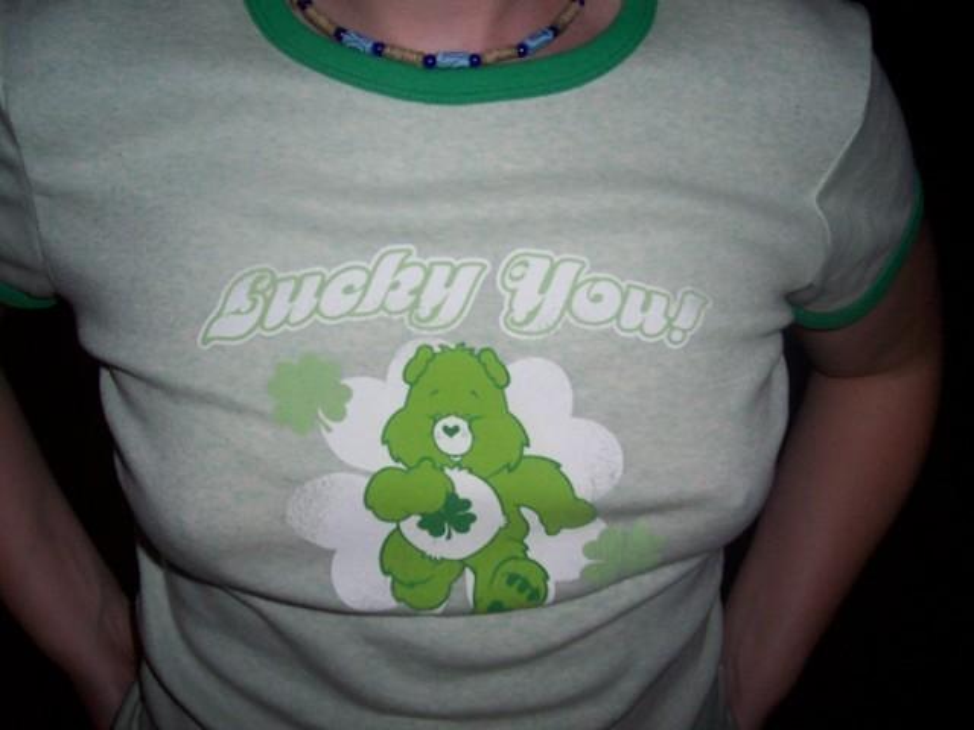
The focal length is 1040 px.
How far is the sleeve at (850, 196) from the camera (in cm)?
59.5
